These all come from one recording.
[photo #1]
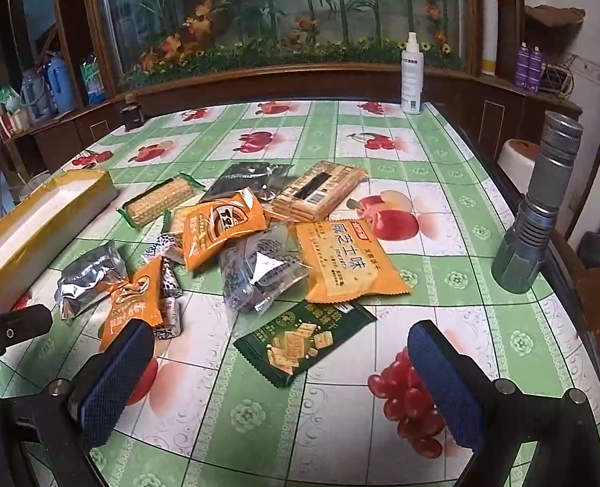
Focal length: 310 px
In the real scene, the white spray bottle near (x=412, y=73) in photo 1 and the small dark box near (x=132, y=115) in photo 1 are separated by 0.664 meters, point to point.
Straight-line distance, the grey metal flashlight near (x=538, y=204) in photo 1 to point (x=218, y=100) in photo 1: 1.382 meters.
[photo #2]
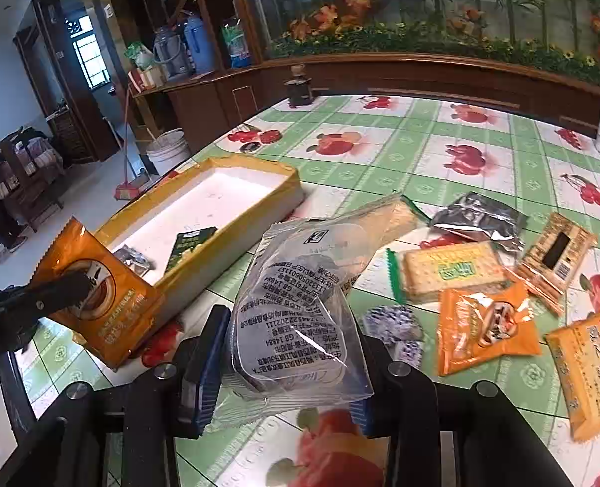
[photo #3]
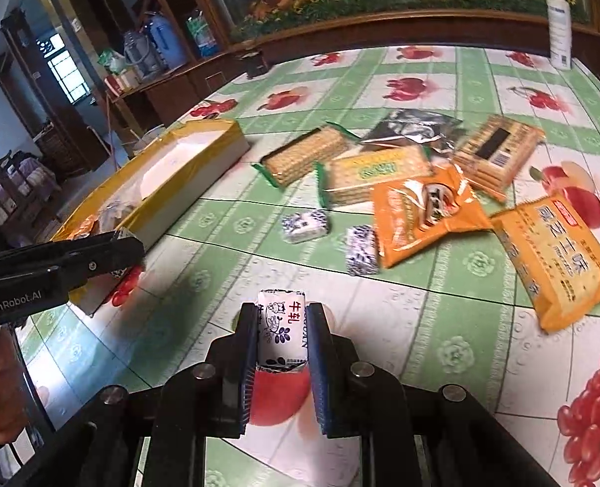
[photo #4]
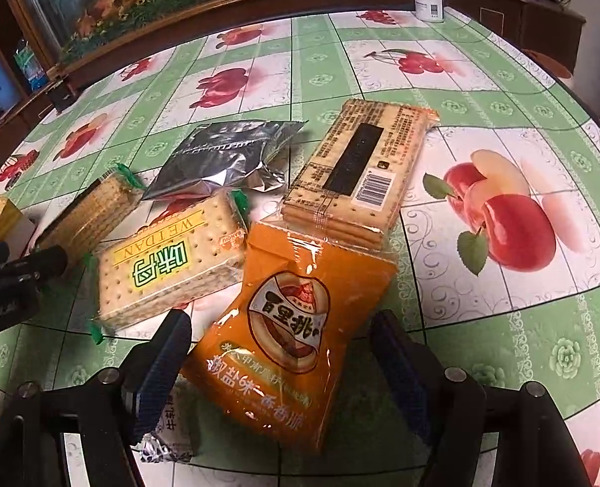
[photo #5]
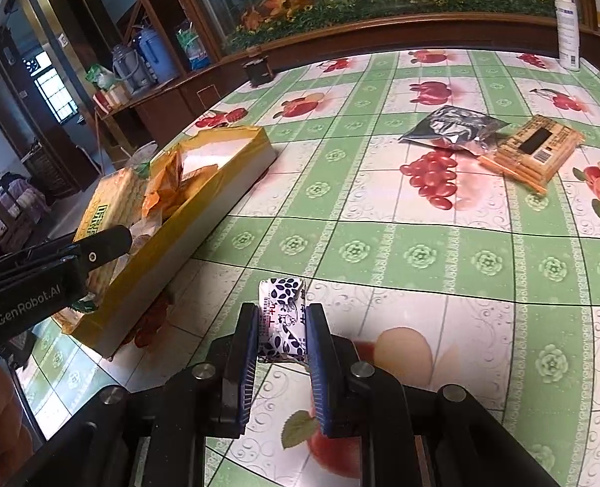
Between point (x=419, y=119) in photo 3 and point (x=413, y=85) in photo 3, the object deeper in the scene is point (x=413, y=85) in photo 3.
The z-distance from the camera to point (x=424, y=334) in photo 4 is 0.119 meters.
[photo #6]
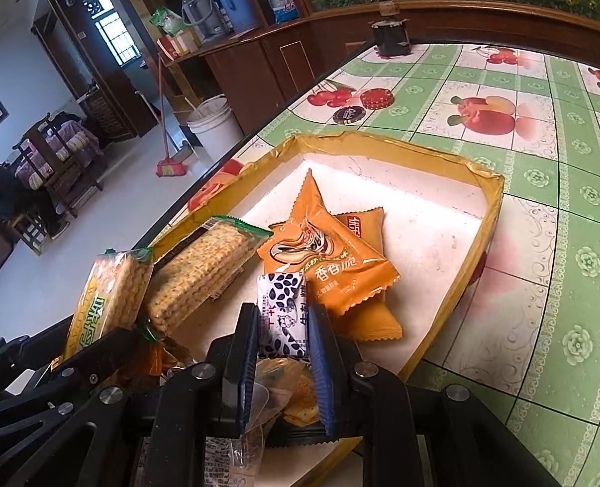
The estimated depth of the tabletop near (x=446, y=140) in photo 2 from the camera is 0.426 meters.
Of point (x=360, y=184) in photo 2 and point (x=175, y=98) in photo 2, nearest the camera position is point (x=360, y=184) in photo 2.
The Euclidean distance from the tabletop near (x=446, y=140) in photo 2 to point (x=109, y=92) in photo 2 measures 4.525 meters.
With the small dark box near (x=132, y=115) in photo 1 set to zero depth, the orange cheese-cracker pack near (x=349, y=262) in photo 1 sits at -0.405 meters.
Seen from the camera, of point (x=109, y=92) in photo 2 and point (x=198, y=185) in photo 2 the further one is point (x=109, y=92) in photo 2.
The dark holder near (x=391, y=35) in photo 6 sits 0.390 meters from the camera.
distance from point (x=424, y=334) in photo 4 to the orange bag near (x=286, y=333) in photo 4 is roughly 0.060 meters
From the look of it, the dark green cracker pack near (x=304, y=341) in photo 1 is 0.204 meters from the camera.
